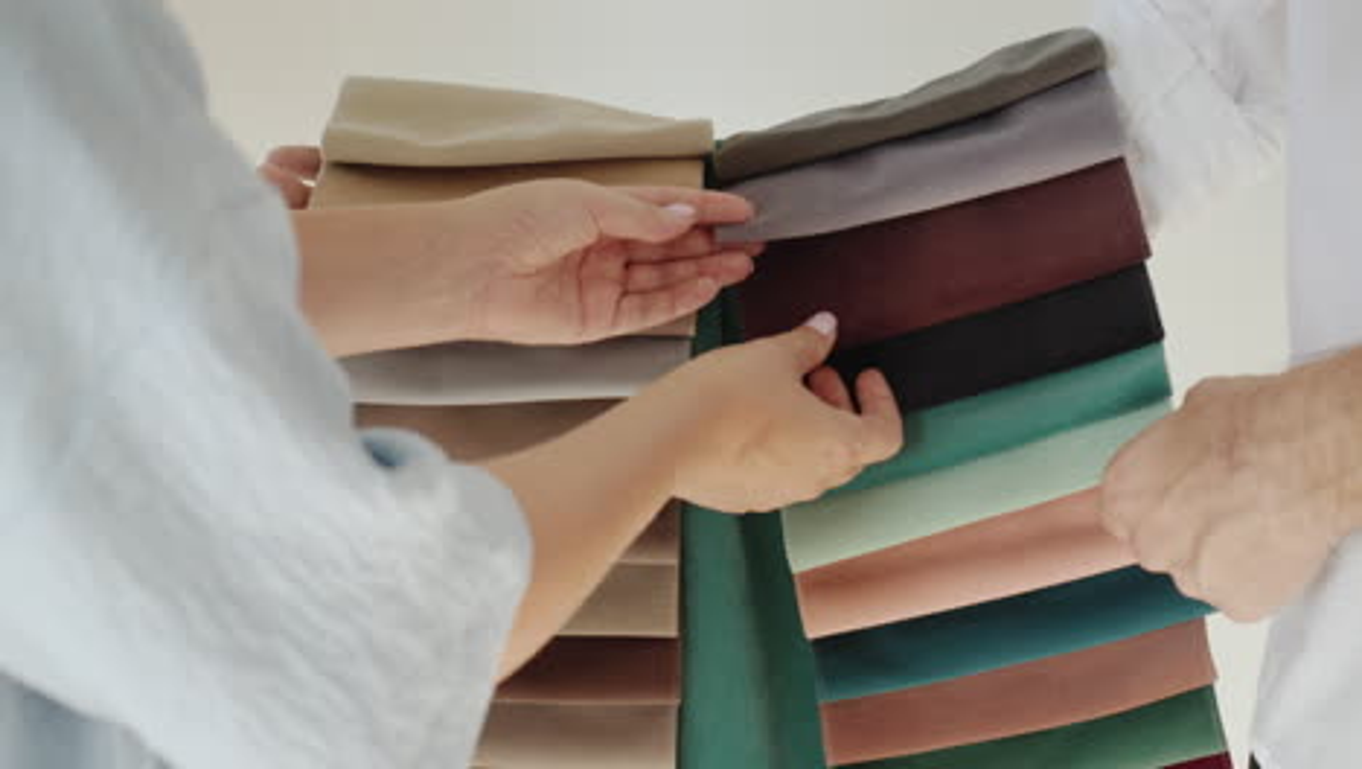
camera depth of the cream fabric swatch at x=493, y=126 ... 118.1 cm.
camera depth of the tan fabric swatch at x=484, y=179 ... 116.5 cm.
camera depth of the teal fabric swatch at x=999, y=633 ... 114.0 cm.
